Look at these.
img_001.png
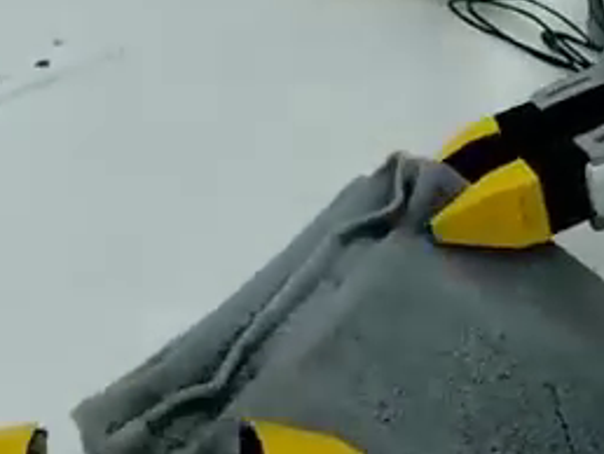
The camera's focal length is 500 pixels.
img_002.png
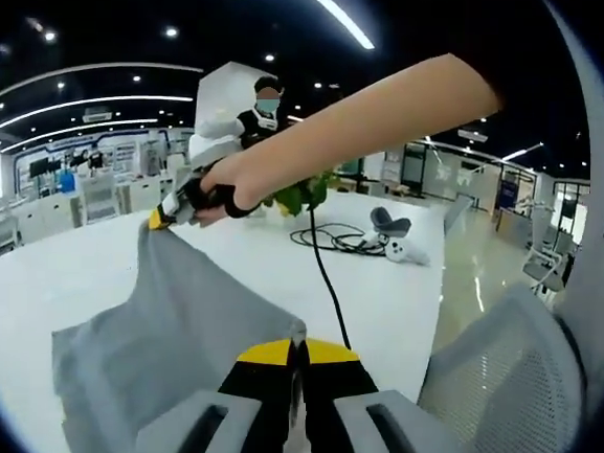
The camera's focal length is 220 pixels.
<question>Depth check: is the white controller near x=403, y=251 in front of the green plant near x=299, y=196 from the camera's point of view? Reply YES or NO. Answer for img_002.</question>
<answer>YES</answer>
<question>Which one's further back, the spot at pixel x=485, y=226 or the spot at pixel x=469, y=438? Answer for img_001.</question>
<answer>The spot at pixel x=485, y=226</answer>
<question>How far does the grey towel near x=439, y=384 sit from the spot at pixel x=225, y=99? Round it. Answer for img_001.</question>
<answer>9 in</answer>
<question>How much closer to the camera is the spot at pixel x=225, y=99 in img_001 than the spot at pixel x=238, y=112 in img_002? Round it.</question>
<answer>109 in</answer>
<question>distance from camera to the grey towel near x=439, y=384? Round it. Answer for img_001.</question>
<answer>6 in</answer>
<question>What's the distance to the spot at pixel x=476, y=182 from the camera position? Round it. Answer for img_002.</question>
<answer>194 in</answer>
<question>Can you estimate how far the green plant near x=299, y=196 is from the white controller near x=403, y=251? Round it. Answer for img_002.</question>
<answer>14 in</answer>
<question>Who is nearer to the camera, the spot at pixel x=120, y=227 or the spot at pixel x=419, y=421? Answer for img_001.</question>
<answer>The spot at pixel x=419, y=421</answer>
